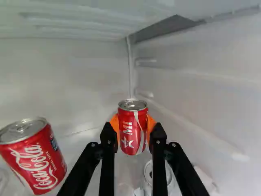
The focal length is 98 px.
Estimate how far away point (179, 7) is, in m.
0.088
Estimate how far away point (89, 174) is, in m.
0.105
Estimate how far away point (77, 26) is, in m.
0.131
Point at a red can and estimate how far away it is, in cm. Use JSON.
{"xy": [132, 128], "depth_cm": 13.1}
